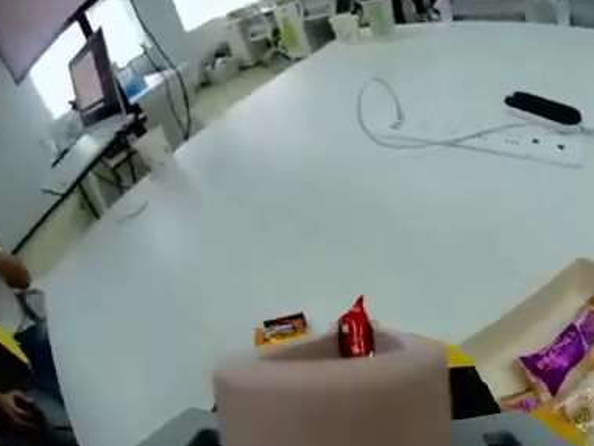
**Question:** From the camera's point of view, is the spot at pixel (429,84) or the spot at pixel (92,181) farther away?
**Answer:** spot at pixel (92,181)

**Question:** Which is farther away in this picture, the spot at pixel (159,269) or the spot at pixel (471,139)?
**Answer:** spot at pixel (159,269)

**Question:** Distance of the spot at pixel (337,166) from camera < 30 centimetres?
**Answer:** No.

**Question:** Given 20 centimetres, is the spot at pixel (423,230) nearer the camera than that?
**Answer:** No.

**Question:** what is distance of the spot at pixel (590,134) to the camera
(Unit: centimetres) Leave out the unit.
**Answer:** 27.0

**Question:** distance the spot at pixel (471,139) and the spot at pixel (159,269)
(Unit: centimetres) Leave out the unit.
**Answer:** 43.5

